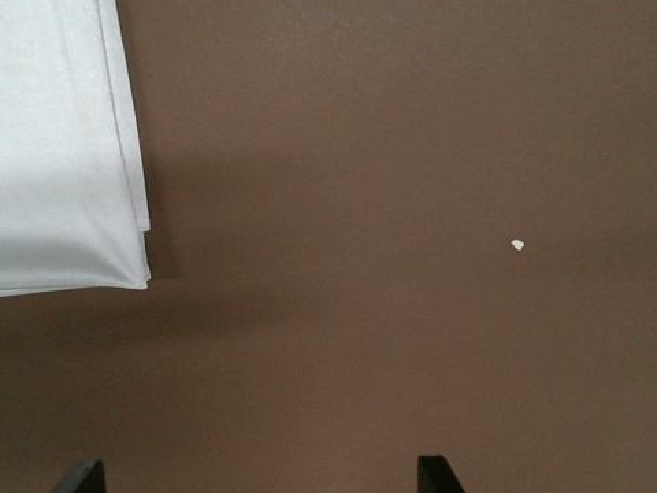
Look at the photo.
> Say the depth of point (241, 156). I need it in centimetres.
roughly 37.8 centimetres
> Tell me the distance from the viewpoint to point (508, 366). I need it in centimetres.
roughly 45.2 centimetres
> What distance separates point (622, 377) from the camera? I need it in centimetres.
roughly 46.8 centimetres
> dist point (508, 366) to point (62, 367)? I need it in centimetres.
roughly 36.7 centimetres
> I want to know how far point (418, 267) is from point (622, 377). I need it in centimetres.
roughly 21.6 centimetres
